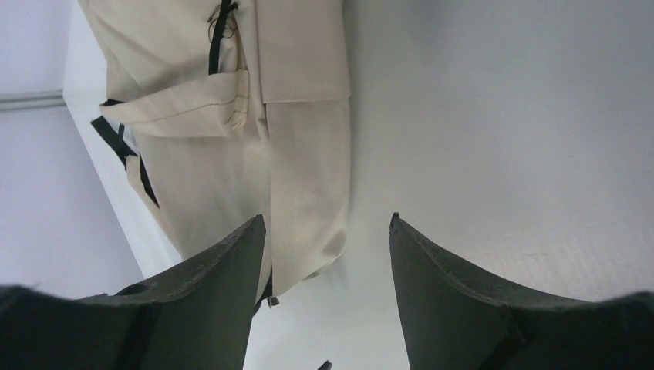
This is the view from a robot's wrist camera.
Question: Is point <352, 31> nearer the camera than point <581, 21>, or is it the reverse?
Answer: point <581, 21>

Question: Is point <35, 210> nearer the camera than point <368, 241>, or is it the reverse?
Answer: point <368, 241>

Question: Is point <44, 200> nearer the camera than point <585, 173>, or is it the reverse?
Answer: point <585, 173>

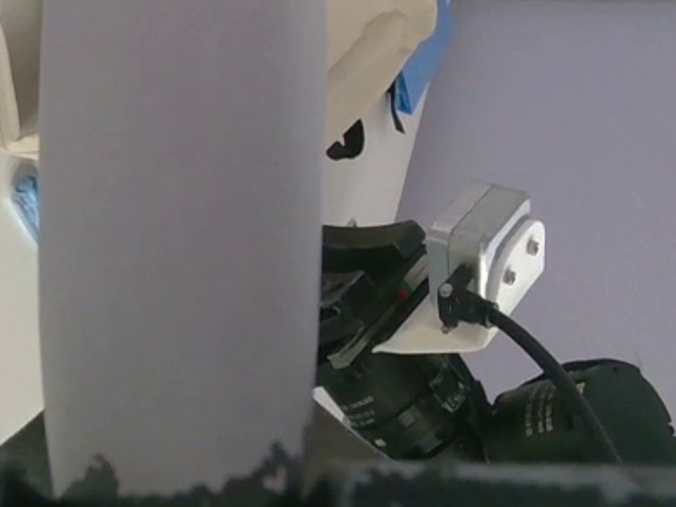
Question: Is point <528, 438> nearer the camera than point <296, 11>, or is it the reverse?
Answer: point <296, 11>

Question: Is point <457, 44> nearer the camera than point <426, 295>, or is it the reverse?
Answer: point <426, 295>

Question: Is point <590, 322> nearer the camera than point <19, 186>, or is it the reverse?
Answer: point <19, 186>

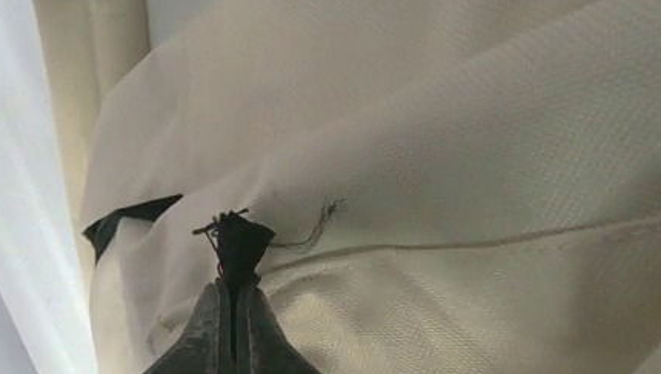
Question: Is point <106, 142> nearer the camera than point <641, 148>, or is it the reverse?
Answer: point <641, 148>

Question: Is point <288, 23> nearer the camera than point <237, 323>, or is it the reverse?
Answer: point <237, 323>

